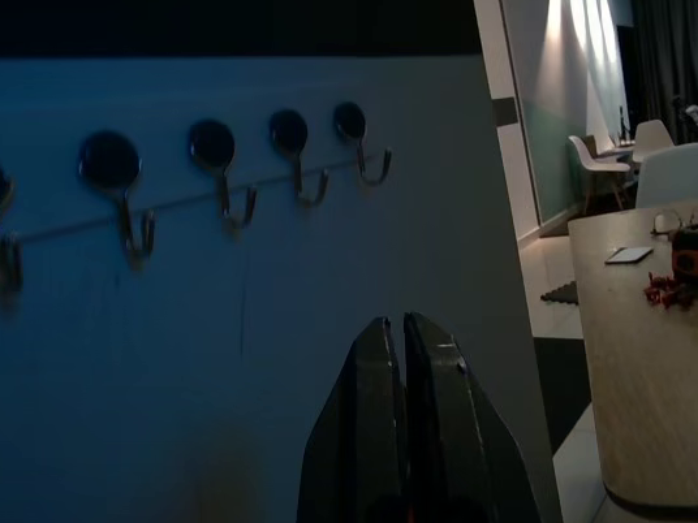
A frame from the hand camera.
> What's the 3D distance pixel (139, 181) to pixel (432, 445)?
about 16 cm
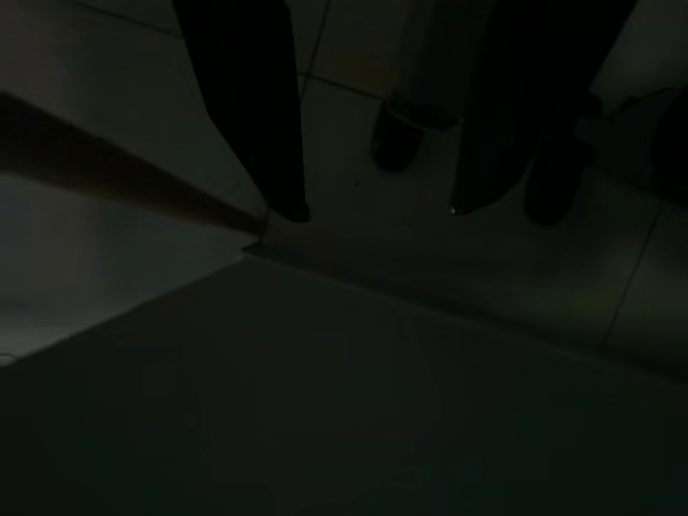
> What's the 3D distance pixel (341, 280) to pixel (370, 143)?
about 21 cm
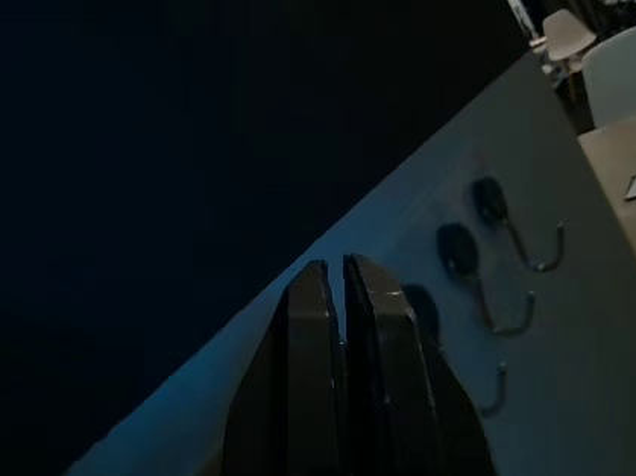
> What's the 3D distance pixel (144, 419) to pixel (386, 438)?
about 7 cm
